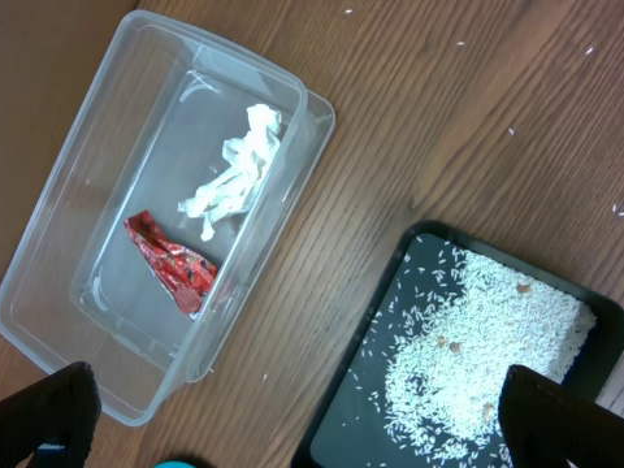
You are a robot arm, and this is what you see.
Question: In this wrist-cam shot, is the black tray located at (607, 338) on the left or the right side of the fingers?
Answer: right

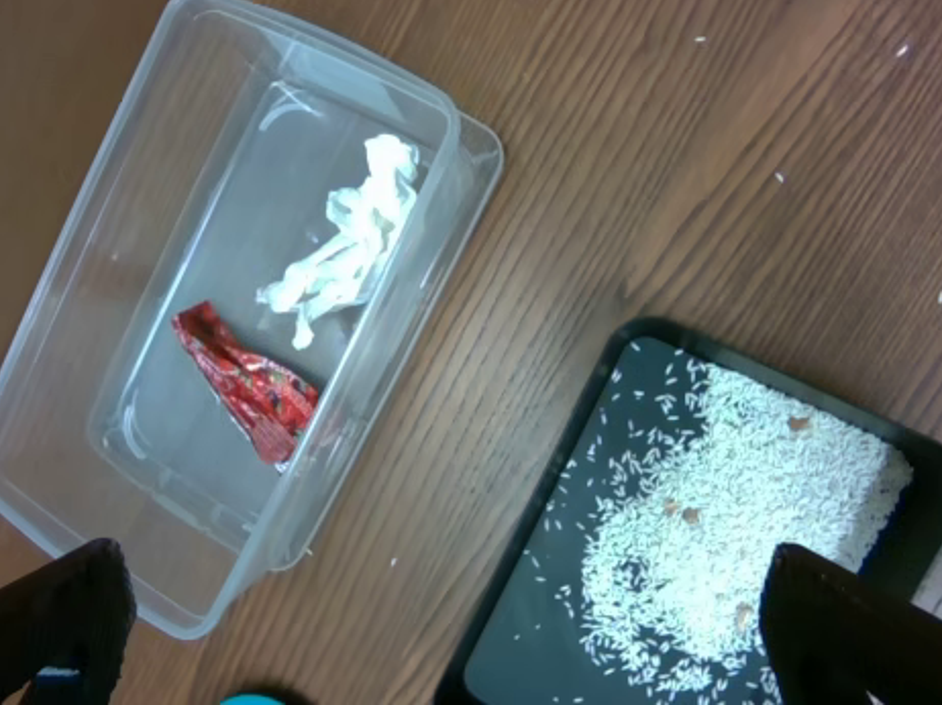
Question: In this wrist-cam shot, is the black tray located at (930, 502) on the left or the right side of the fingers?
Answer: right

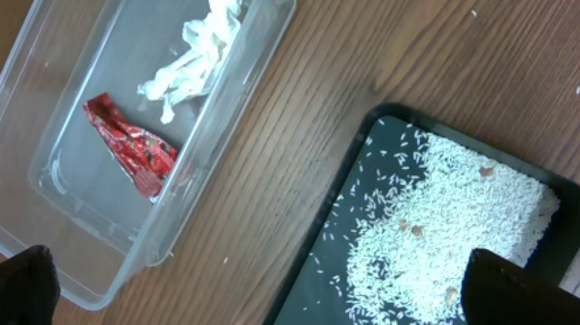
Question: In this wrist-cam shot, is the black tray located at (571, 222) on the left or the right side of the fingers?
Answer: right

